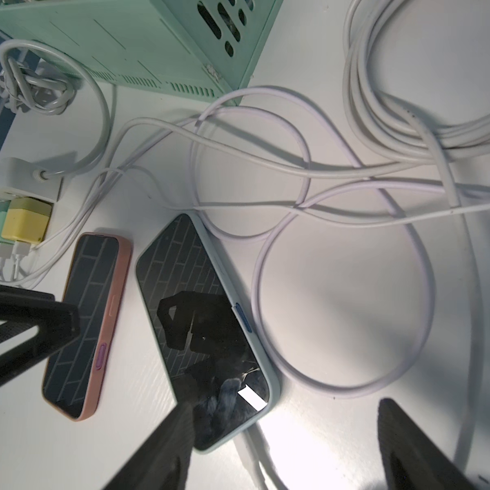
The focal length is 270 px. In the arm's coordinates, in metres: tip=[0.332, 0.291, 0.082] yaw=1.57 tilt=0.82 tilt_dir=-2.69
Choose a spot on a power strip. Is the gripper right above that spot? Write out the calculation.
Power strip: at (5, 185)
Where the gripper would land: (330, 378)
Gap right in the picture ~ -0.323 m
Gap up in the picture ~ 0.157 m
Picture right, in the arm's axes = (cos(yaw), sin(yaw)) = (cos(1.57), sin(1.57)) = (0.001, 1.000)
Picture up, in the arm's axes = (-sin(yaw), cos(yaw)) = (-1.000, 0.001)
Move = gap right * picture right + gap up * picture up = -0.323 * (0.001, 1.000) + 0.157 * (-1.000, 0.001) = (-0.157, -0.323) m
New position = tip + move = (0.332, 0.291) + (-0.157, -0.323) = (0.175, -0.032) m
Distance to move = sqrt((-0.157)**2 + (-0.323)**2) = 0.359 m
Lined up (within 0.02 m)? 0.359 >= 0.02, so no
